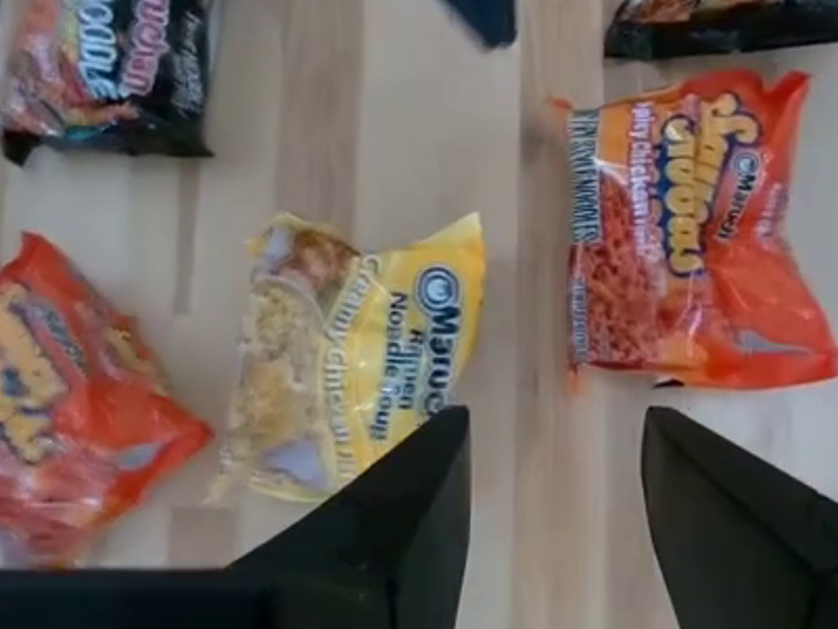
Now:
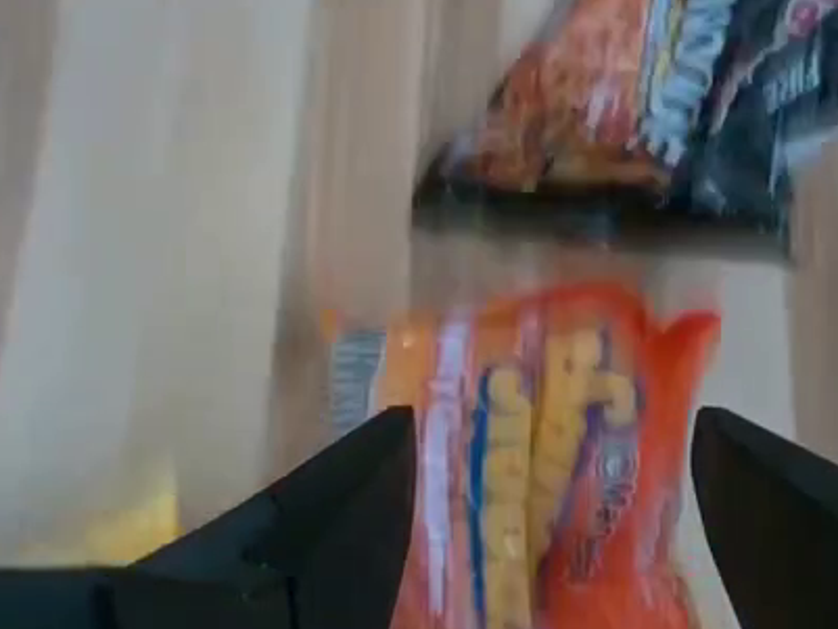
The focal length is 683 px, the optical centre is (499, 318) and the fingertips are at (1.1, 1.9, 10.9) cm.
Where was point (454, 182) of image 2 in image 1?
[632, 23]
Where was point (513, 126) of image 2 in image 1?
out of view
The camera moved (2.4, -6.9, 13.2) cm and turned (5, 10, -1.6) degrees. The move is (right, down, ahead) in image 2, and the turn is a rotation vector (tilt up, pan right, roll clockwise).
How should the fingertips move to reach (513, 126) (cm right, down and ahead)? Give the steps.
In image 1: out of view, so can't triangulate
Depth ≈ 23.0 cm
Right of the camera = (x - centre x) * depth / focal length = (513 - 499) * 23.0 / 683 = 0.5 cm
Down from the camera = (y - centre y) * depth / focal length = (126 - 318) * 23.0 / 683 = -6.5 cm
From the fingertips = (right, down, depth) - fingertips = (0.5, -6.5, 23.0) - (1.1, 1.9, 10.9) = (-0.6, -8.4, 12.1) cm
Between the fingers? no
